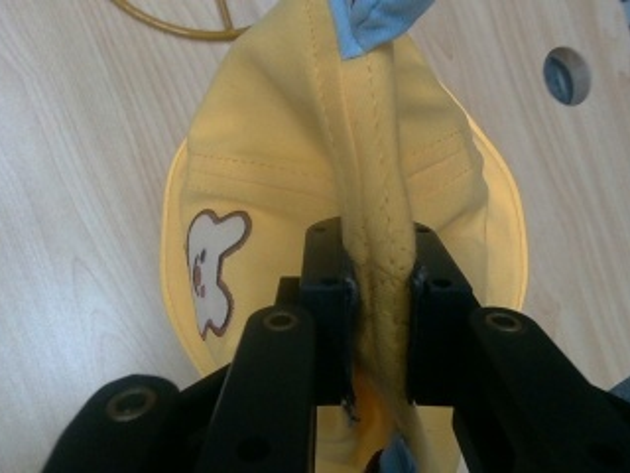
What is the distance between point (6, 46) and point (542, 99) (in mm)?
368

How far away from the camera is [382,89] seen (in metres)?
0.084

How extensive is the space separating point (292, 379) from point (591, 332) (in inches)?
14.42

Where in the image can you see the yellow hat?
(302, 127)

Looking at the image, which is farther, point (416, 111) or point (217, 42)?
point (217, 42)

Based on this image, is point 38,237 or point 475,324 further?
point 38,237

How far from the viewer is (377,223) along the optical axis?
85 millimetres

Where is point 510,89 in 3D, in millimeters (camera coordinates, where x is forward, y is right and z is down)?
(330, 153, -115)

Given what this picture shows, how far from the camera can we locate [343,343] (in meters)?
0.079

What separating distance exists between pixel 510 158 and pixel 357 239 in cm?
28.5

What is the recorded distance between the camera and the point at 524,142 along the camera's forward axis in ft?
1.086

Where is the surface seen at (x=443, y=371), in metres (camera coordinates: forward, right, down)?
(0.080, 0.024, 0.025)

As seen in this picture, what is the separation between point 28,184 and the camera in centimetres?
24.1

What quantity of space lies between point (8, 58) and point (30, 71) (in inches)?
0.49

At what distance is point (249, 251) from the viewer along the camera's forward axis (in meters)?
0.136

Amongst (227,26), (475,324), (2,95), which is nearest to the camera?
(475,324)

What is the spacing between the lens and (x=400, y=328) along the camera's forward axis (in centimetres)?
8.5

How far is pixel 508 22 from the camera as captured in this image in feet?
1.092
